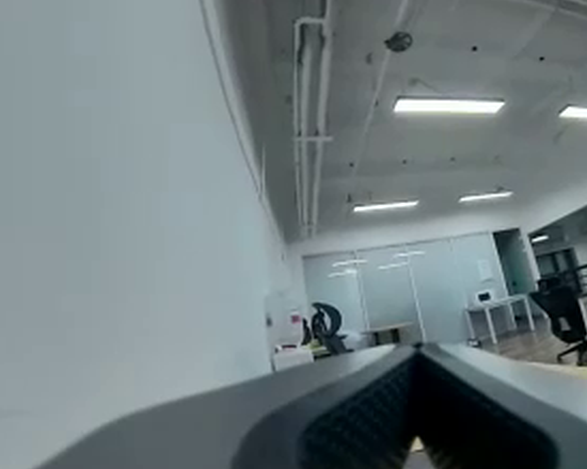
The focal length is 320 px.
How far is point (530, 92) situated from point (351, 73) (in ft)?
8.36

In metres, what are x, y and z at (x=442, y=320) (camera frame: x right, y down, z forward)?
(2.295, 1.462, 4.737)

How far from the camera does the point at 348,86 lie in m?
3.29

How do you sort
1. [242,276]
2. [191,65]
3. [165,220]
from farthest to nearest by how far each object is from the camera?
[242,276]
[191,65]
[165,220]

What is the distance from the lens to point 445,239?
4931 mm

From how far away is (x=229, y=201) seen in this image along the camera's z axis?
1637mm

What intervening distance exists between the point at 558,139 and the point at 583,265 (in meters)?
2.35

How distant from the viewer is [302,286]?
541.7 cm

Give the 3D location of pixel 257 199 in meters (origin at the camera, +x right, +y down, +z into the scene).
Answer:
(-0.296, -0.279, 2.683)

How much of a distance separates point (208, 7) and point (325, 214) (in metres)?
4.63

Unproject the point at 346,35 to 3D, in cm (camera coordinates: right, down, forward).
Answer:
(38.5, -180.4, 258.0)

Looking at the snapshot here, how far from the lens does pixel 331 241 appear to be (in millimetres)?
5488

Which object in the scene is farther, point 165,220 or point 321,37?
point 321,37

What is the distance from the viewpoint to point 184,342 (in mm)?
880

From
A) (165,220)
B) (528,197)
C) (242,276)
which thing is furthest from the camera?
(528,197)

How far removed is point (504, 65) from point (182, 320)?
12.752 feet

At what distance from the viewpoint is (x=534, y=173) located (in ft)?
14.99

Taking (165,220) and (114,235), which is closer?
(114,235)

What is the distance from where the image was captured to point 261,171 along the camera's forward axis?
9.291 feet

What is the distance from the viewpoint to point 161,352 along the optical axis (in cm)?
72.6

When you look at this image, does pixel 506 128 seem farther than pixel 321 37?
Yes

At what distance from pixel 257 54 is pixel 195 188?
1.85 metres

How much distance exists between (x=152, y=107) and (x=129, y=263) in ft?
1.19
